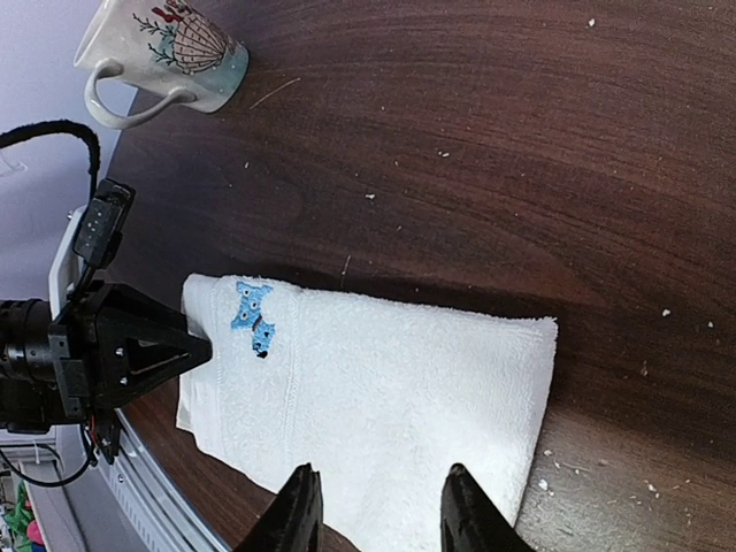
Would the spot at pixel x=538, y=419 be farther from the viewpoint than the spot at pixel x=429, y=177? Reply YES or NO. NO
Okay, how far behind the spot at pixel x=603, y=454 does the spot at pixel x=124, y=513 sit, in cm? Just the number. 20.8
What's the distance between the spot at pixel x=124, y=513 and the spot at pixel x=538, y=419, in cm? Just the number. 47.8
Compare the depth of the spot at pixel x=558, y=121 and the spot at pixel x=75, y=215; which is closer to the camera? spot at pixel x=558, y=121
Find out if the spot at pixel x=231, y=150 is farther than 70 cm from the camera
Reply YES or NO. NO
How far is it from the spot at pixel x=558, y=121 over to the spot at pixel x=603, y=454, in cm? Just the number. 15.3
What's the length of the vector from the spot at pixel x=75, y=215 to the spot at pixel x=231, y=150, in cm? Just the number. 14.0
